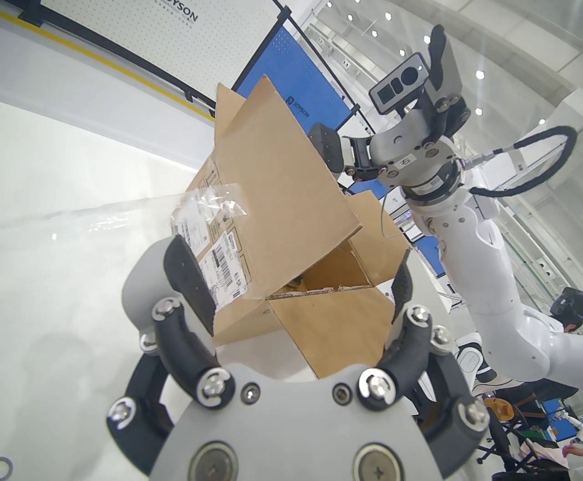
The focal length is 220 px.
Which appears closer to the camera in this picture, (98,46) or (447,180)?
(447,180)

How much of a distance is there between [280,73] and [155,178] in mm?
2408

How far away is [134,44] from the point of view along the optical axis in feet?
5.181

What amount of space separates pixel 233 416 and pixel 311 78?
2923mm

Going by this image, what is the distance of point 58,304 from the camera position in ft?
0.712

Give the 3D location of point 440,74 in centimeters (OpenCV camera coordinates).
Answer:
(10.2, -11.9, 14.7)

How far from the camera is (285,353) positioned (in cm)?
39.3

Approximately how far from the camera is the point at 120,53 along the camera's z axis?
158.6cm

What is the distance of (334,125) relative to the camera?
2.966 m

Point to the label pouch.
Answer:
[206, 205]

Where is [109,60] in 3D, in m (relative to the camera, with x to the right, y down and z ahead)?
(-1.457, -1.390, 1.533)

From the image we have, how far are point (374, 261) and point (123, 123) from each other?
1.735 metres

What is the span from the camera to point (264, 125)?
24.1cm

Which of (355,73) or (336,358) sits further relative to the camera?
(355,73)

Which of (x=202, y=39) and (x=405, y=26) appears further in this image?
(x=405, y=26)

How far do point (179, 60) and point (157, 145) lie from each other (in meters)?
0.979

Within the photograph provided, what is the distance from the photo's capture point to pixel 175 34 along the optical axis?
1.637 m

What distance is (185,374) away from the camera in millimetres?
62
